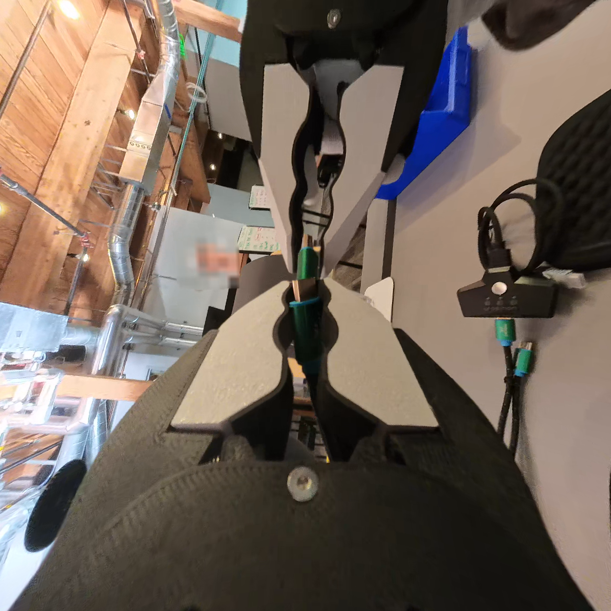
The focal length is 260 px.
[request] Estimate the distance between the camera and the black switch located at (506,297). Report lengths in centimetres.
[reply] about 30.1 cm
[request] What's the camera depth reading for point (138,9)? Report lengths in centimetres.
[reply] about 325.2 cm
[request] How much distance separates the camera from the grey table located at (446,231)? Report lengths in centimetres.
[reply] about 48.7 cm
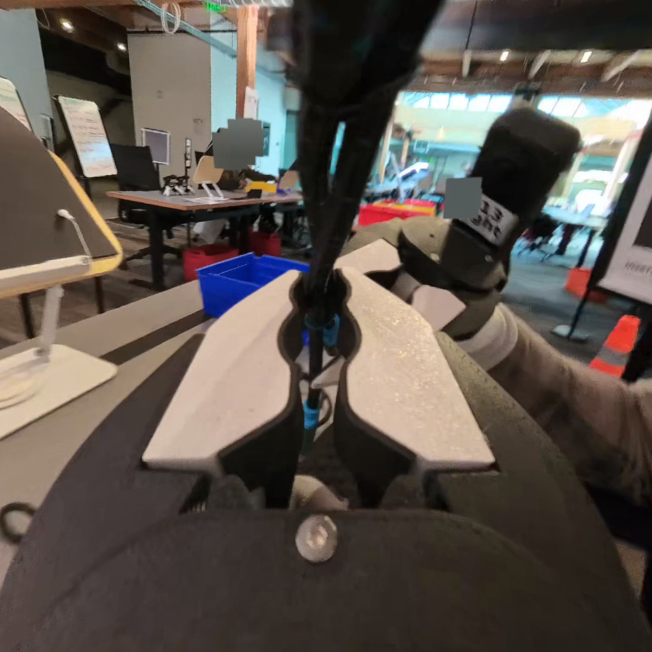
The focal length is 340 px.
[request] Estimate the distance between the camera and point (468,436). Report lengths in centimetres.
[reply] about 6.9 cm
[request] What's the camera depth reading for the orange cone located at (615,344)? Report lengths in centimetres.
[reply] about 121.7 cm
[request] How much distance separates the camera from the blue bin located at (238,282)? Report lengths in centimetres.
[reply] about 65.6 cm
